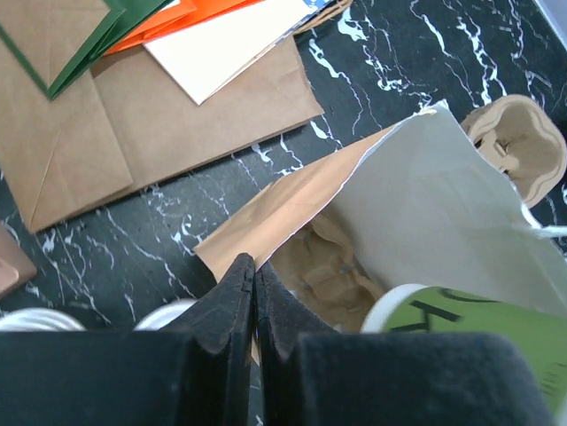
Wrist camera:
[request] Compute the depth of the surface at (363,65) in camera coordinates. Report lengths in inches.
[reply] 17.9
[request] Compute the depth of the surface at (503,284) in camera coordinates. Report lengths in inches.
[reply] 8.4
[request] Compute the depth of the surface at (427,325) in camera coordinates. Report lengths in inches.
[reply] 6.8
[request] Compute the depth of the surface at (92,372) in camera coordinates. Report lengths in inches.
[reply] 1.2
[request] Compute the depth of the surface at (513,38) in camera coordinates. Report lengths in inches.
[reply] 20.0
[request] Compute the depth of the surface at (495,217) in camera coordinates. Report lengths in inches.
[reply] 7.7
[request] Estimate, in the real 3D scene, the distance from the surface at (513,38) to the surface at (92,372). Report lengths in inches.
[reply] 24.2
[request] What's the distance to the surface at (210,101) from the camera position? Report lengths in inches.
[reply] 14.5
